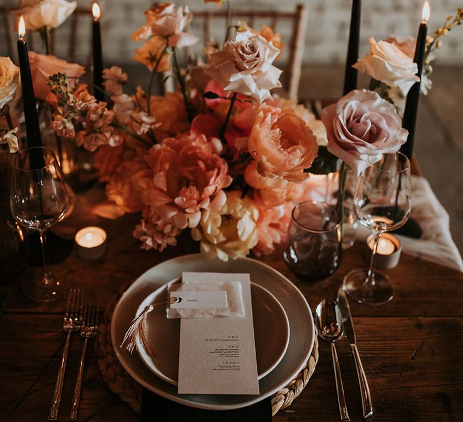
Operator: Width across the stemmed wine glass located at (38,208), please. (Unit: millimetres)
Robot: 79 millimetres
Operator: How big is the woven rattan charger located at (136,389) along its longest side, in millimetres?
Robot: 280 millimetres
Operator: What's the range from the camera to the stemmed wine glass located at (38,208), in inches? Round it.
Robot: 44 inches
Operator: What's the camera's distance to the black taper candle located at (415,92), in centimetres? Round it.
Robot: 117 centimetres
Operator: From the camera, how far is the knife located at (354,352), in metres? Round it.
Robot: 1.10 metres
